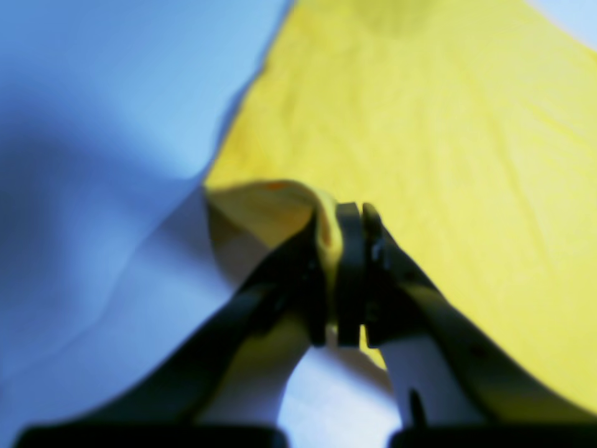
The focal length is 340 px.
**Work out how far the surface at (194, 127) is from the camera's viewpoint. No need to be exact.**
roughly 9 in

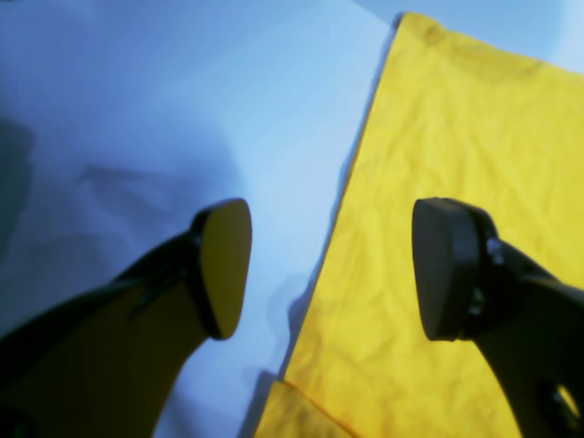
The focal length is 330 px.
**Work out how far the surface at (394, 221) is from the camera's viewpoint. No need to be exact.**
roughly 9 in

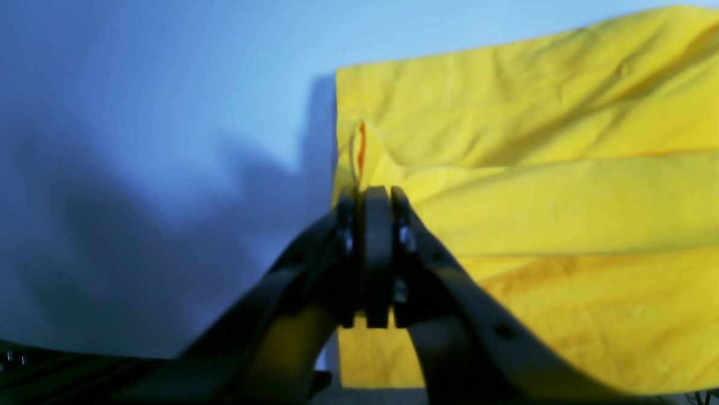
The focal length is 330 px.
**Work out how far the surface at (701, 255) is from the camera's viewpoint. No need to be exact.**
roughly 6 in

